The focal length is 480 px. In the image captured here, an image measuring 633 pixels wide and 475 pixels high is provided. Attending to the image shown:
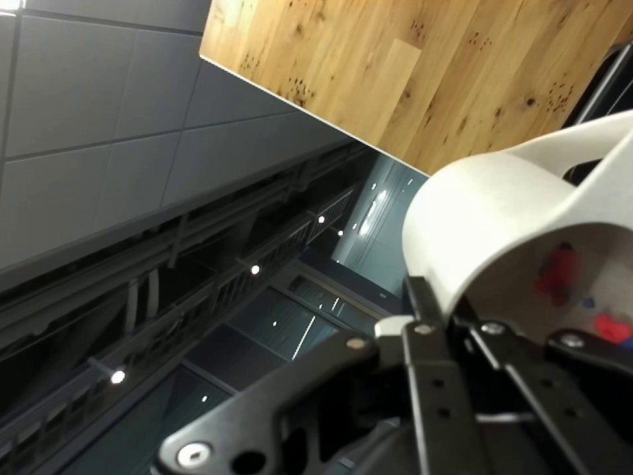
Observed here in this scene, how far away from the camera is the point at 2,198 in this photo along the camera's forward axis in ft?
6.923

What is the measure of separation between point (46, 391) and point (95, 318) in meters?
0.568

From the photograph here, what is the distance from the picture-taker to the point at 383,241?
6.343 metres

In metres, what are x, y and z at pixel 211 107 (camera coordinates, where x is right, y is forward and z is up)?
(-0.651, 3.097, 0.815)

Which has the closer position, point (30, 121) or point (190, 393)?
point (30, 121)

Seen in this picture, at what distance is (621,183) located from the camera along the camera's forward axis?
0.454ft

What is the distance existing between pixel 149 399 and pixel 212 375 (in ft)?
1.998

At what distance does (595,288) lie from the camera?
18.9cm

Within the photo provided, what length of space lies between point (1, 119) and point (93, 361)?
7.396 ft

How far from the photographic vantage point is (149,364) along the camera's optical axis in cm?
449.1

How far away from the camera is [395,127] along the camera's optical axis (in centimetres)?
183.2

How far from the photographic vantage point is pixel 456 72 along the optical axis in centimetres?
171.3

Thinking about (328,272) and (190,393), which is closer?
(190,393)

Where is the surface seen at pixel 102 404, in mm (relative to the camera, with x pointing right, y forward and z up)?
(-1721, 4026, -1348)

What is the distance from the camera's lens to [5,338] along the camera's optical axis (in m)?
2.723

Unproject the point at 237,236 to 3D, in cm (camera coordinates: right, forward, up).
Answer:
(-78.2, 487.2, 1.0)

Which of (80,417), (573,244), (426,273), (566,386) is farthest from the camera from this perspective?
(80,417)

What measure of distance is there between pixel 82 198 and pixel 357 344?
2.702 meters

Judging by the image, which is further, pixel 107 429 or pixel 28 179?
pixel 107 429

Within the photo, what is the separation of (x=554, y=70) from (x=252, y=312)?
475.2cm

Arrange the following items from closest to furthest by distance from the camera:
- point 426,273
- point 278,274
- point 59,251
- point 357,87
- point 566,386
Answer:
point 566,386 < point 426,273 < point 357,87 < point 59,251 < point 278,274

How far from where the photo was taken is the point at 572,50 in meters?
1.584

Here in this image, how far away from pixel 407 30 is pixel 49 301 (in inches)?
94.84
